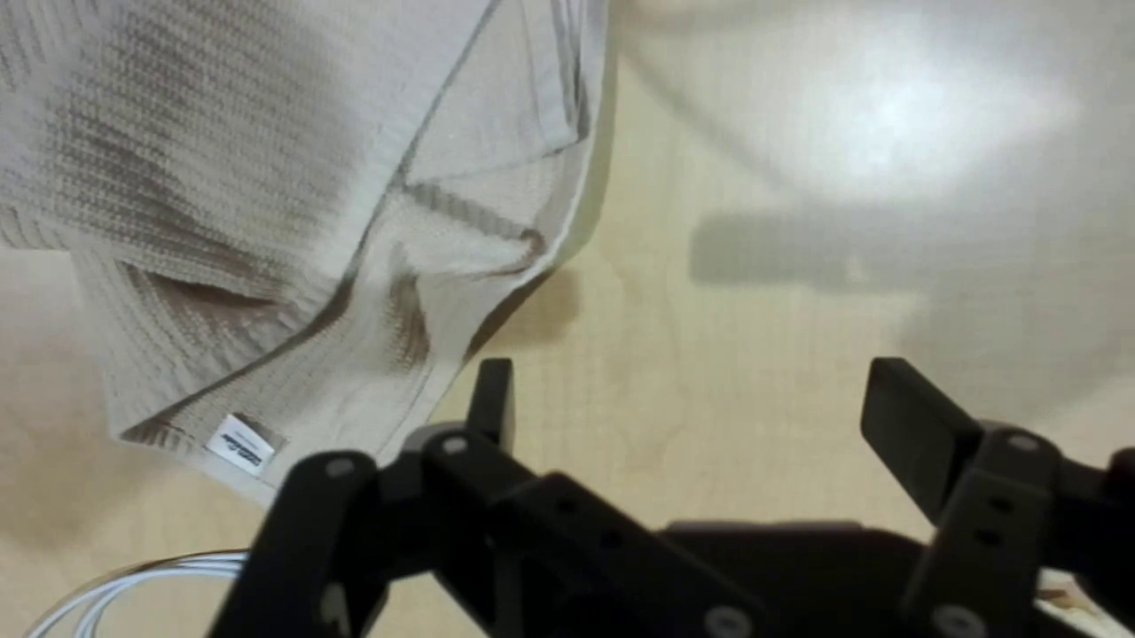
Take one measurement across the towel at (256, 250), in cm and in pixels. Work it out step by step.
True size ≈ 21.0 cm
Opposite edges: (27, 250), (571, 250)
Size in the image = 571 - 27 = 544 px
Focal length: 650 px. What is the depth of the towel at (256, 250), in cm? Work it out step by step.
Distance = focal length * true size / size in the image = 650 * 21.0 / 544 = 25.1 cm
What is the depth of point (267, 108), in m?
0.234
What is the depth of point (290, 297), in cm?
25.4
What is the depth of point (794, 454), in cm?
30.0
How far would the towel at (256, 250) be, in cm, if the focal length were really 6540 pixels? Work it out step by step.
Distance = focal length * true size / size in the image = 6540 * 21.0 / 544 = 252.5 cm
